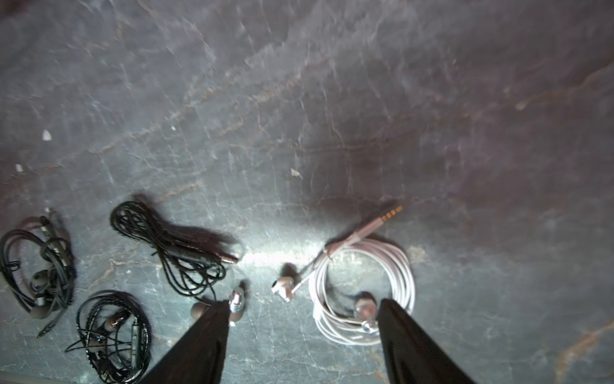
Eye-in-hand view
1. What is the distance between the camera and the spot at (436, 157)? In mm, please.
About 131 millimeters
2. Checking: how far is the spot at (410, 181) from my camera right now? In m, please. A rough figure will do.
About 0.14 meters
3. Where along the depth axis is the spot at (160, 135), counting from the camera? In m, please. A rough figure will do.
About 0.16 meters
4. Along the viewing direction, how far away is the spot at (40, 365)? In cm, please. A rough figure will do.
About 23 centimeters
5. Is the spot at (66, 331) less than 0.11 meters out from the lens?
Nope
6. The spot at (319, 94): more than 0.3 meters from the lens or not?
Nope
